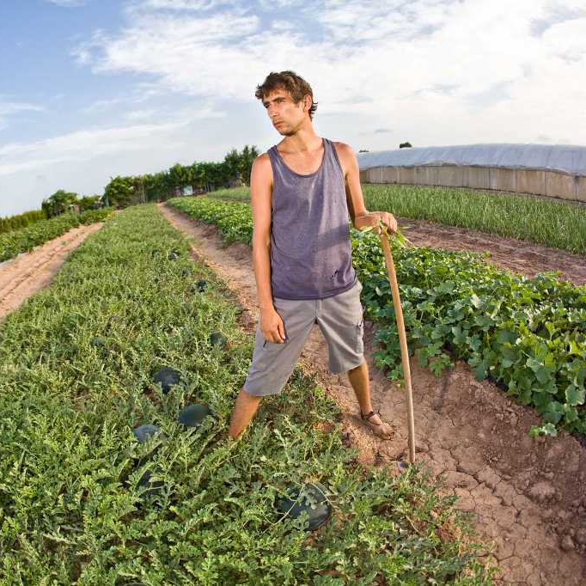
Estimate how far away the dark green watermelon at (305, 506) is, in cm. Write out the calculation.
Opposite edges: (275, 506), (331, 506)
Actual size: about 29.2 cm
Size in the image = 331 - 275 = 56 px
Focal length: about 480 px
Depth = focal length * actual size / size in the image = 480 * 29.2 / 56 = 250.3 cm
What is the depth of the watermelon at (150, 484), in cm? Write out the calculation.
Opposite edges: (147, 470), (147, 498)
Actual size: about 16.4 cm
Size in the image = 498 - 470 = 28 px
Depth = focal length * actual size / size in the image = 480 * 16.4 / 28 = 281.1 cm
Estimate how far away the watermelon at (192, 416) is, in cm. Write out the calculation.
Opposite edges: (179, 414), (210, 414)
Actual size: about 21.7 cm
Size in the image = 210 - 179 = 31 px
Depth = focal length * actual size / size in the image = 480 * 21.7 / 31 = 336.0 cm
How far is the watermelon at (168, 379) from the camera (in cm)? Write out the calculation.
Opposite edges: (159, 367), (177, 385)
Actual size: about 20.1 cm
Size in the image = sqrt((177 - 159)^2 + (385 - 367)^2) = 25 px
Depth = focal length * actual size / size in the image = 480 * 20.1 / 25 = 385.9 cm
